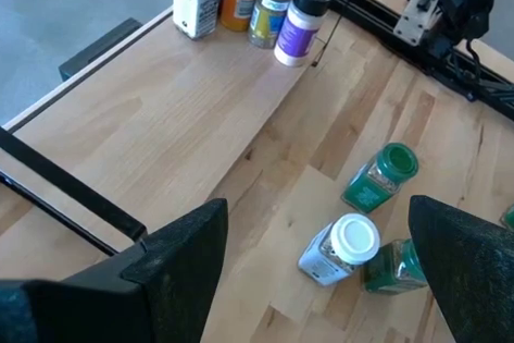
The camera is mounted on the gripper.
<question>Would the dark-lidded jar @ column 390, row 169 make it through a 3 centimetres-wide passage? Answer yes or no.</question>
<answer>no</answer>
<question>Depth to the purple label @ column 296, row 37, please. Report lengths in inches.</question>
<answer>It's 17.9 inches away.</answer>
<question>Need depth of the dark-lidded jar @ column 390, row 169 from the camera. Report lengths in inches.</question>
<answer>Depth: 14.9 inches.</answer>
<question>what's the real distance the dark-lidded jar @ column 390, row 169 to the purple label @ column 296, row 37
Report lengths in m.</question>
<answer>Around 0.207 metres, point to point.</answer>
